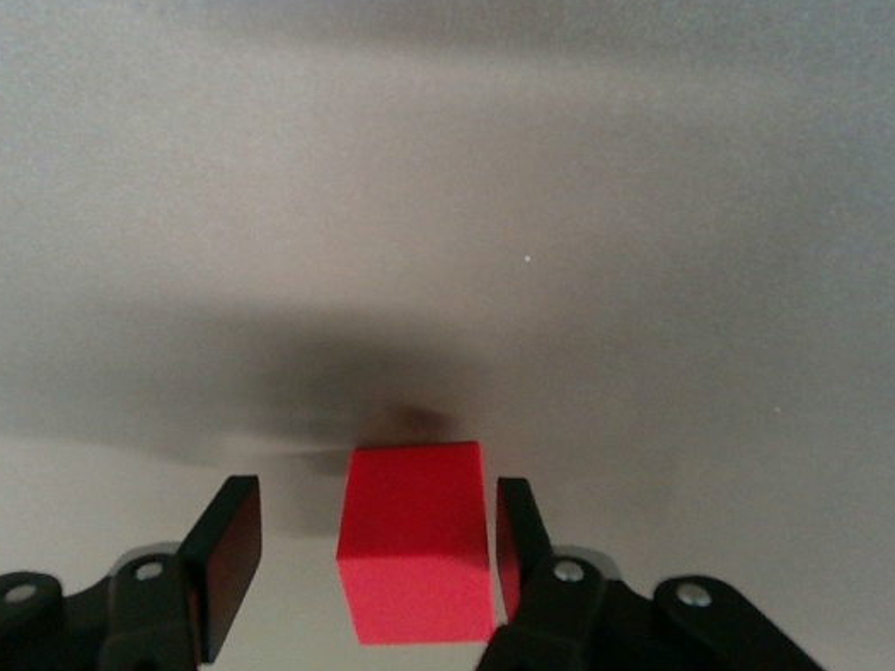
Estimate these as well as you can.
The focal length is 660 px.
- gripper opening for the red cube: 0.03 m
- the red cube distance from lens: 0.14 m
